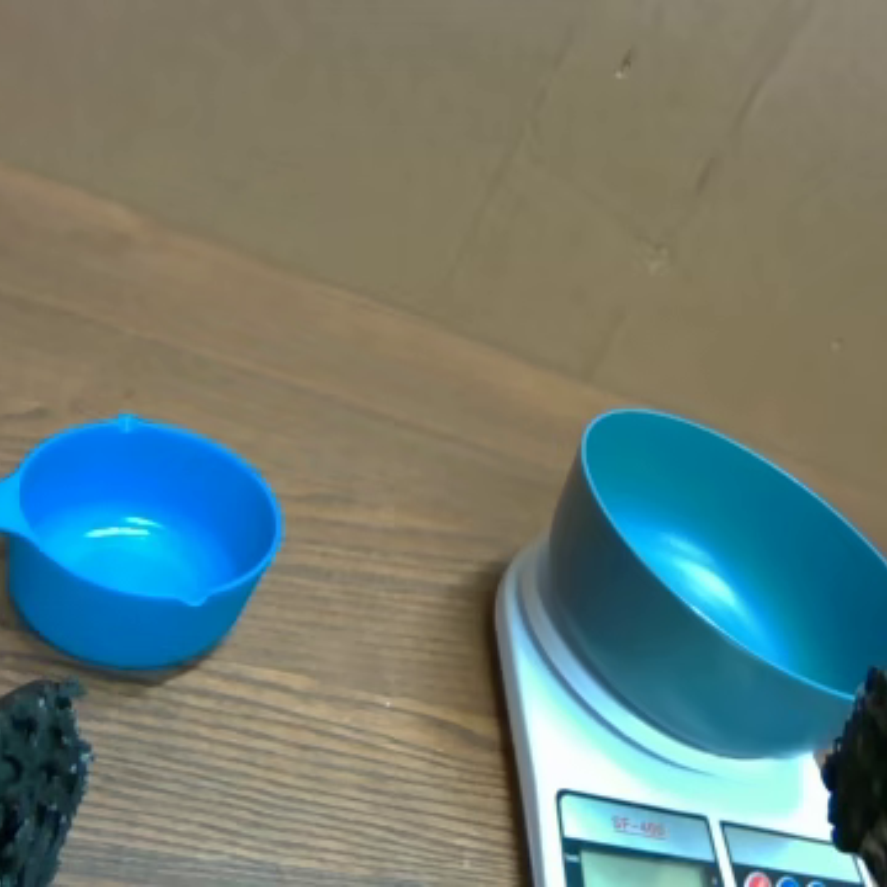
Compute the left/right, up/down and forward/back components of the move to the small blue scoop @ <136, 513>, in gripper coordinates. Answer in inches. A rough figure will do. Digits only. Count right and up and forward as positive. (-5, -3, 8)
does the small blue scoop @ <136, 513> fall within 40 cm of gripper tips Yes
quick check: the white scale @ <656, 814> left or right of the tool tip right
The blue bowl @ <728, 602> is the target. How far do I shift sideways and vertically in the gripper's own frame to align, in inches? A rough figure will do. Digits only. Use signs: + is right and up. (5, -7)
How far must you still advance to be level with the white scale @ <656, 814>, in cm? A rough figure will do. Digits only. 14
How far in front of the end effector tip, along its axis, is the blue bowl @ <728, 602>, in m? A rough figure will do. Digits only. 0.26
